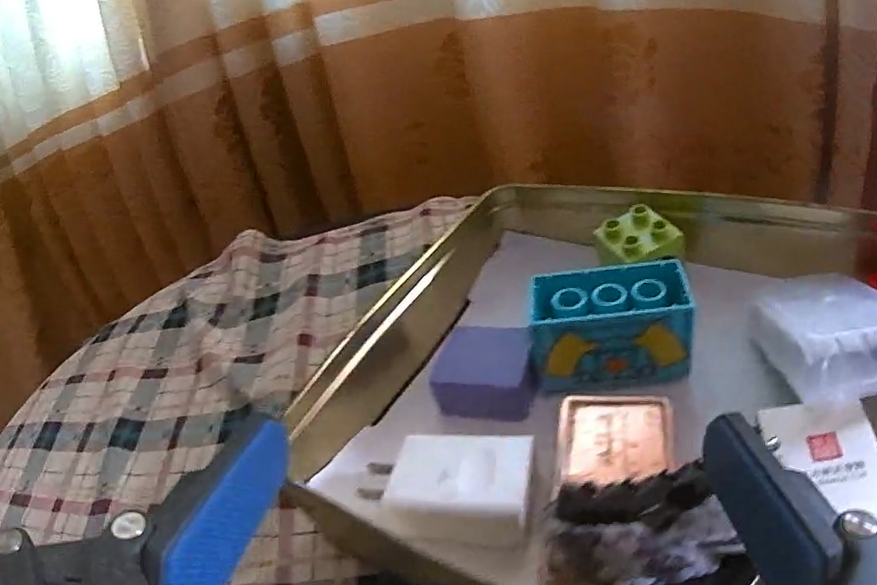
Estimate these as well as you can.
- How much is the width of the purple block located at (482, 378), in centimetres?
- Somewhere near 4.2 centimetres.
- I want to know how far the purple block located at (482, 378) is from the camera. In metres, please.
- Roughly 0.200 metres.
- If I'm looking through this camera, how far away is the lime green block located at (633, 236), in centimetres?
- The depth is 22.0 centimetres.
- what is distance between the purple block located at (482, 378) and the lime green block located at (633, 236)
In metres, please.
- About 0.091 metres apart.
